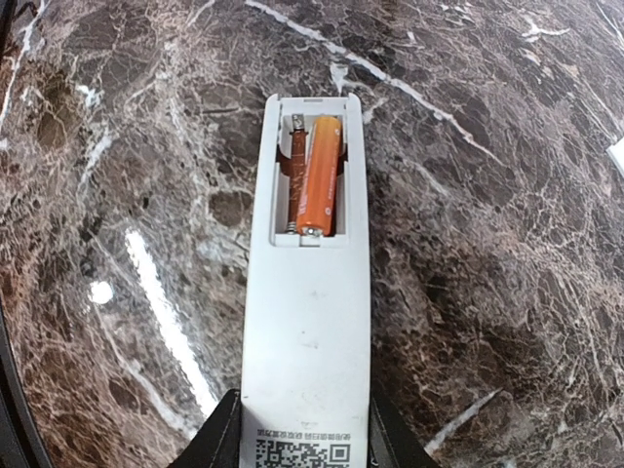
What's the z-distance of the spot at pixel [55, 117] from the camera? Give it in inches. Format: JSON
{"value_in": 5.9}

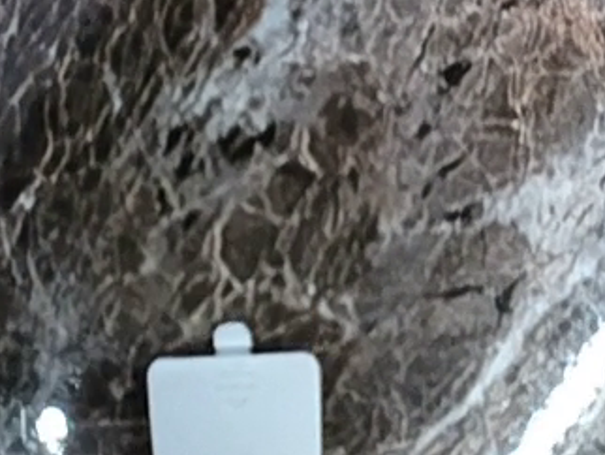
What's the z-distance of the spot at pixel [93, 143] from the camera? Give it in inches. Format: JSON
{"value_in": 3.4}

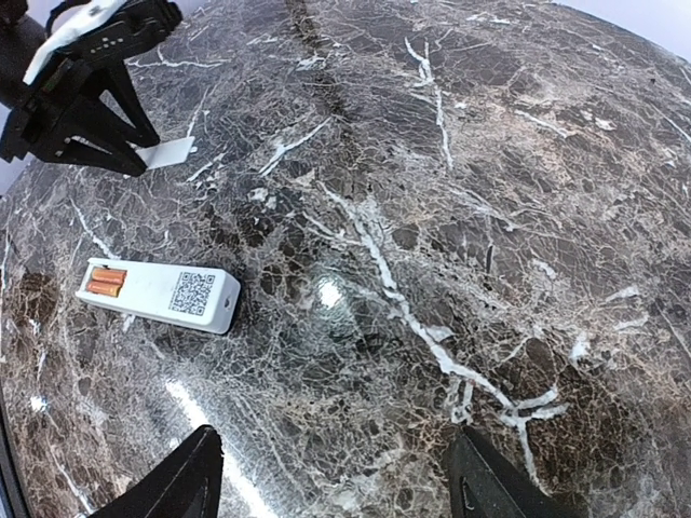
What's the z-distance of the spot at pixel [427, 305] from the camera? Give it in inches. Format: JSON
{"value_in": 7.4}

